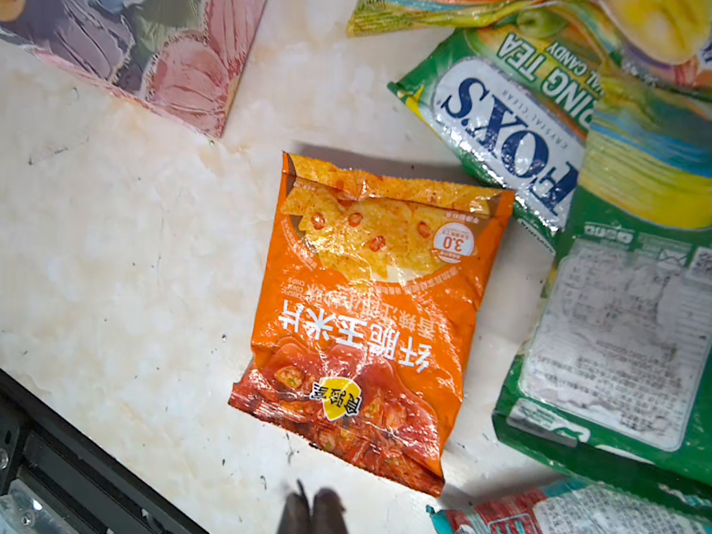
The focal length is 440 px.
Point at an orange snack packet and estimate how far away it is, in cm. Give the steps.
Position in the image: (382, 252)
Opposite edges: (337, 455), (399, 179)
Size in the image = √((399 - 337)² + (455 - 179)²) = 283 px
Actual size ≈ 14.7 cm
Depth = focal length × actual size / size in the image = 440 × 14.7 / 283 = 22.9 cm
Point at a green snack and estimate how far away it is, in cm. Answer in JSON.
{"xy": [698, 360], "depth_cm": 16.4}
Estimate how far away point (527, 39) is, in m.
0.20
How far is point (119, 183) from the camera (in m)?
0.33
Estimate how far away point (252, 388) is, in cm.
26.7
